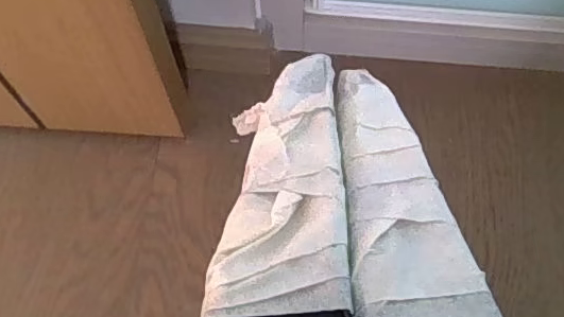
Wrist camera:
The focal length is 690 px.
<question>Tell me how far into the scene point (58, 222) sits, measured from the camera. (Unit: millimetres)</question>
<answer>686 mm.</answer>
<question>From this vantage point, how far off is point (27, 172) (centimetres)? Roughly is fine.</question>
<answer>Its depth is about 70 cm.</answer>
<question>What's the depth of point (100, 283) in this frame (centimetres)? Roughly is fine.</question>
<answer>It's 67 cm away.</answer>
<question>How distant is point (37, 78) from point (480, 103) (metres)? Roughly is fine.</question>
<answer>It's about 0.45 m.</answer>
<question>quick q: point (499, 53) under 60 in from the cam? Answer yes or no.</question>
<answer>Yes</answer>
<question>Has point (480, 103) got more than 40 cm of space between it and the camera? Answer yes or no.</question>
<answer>Yes</answer>
